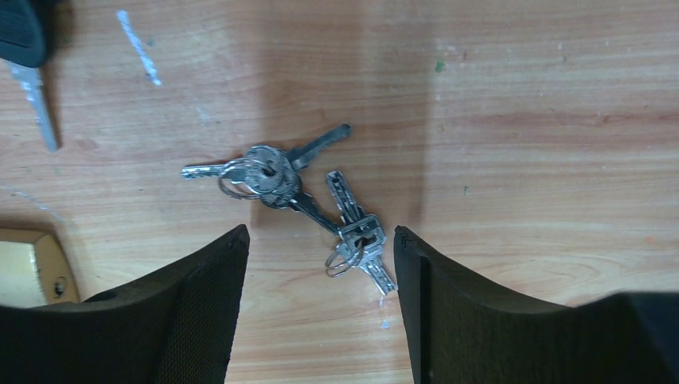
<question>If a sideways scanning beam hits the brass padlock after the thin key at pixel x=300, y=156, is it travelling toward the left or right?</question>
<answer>left</answer>
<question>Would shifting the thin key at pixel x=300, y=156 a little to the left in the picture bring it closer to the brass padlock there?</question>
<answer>yes</answer>
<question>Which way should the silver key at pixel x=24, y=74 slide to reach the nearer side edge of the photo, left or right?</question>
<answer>left</answer>
